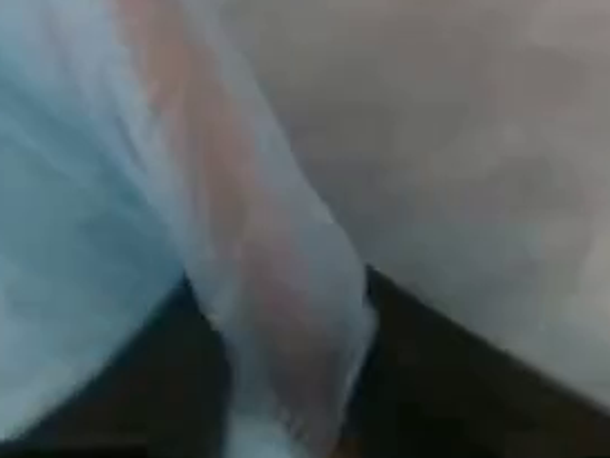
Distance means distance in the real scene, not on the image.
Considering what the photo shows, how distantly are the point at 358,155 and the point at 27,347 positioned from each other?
53mm

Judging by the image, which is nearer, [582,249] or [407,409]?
[407,409]

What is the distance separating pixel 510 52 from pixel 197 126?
4.3 cm

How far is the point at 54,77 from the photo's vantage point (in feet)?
0.298

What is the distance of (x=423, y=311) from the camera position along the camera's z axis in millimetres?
86

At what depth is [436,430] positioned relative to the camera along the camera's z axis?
0.072 meters

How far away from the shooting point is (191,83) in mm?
92

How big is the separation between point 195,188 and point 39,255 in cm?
2.5

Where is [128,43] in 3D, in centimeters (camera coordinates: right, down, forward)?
(-2.2, -2.4, 8.9)

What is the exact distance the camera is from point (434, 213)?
0.099m

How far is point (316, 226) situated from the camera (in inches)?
3.79

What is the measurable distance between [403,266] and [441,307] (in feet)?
0.033

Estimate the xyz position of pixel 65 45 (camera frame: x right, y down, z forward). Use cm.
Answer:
(-3.1, -2.4, 9.0)

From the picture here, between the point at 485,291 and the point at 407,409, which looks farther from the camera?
the point at 485,291

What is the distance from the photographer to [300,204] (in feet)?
0.312

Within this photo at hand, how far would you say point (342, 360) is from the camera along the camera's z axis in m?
0.098

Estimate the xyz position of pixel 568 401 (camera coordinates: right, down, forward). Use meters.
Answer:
(0.023, 0.015, 0.068)

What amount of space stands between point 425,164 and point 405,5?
2.1 centimetres

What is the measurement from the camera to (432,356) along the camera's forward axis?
0.077 m
